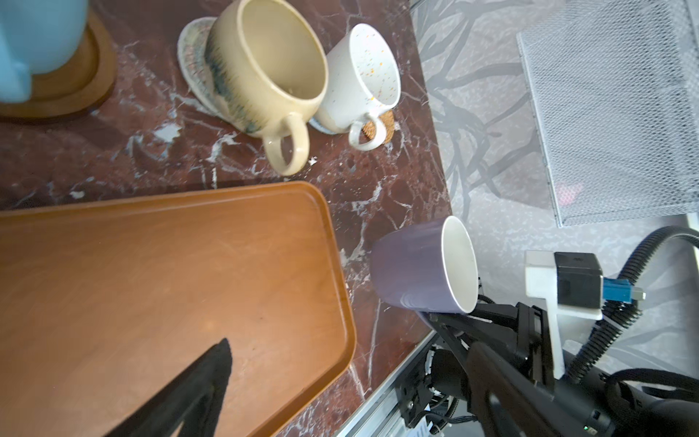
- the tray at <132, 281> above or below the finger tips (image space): above
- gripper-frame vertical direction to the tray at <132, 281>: down
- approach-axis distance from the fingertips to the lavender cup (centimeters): 12
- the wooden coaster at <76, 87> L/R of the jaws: left
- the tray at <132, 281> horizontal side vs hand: left
